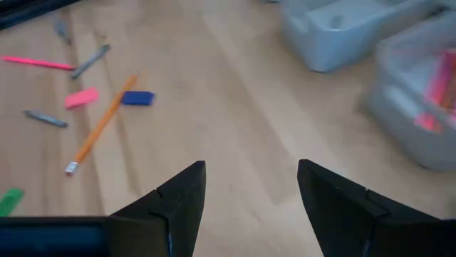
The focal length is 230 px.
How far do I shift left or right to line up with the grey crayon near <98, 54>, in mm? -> 244 mm left
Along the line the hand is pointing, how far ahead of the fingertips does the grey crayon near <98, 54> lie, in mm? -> 333 mm
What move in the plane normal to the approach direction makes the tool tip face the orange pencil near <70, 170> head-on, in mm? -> 223 mm left, 102 mm down
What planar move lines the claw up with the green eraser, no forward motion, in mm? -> 291 mm left, 131 mm down
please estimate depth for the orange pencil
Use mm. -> 305 mm
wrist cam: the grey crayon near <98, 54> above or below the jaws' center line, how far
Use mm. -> 38 mm up
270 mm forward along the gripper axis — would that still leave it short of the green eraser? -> no
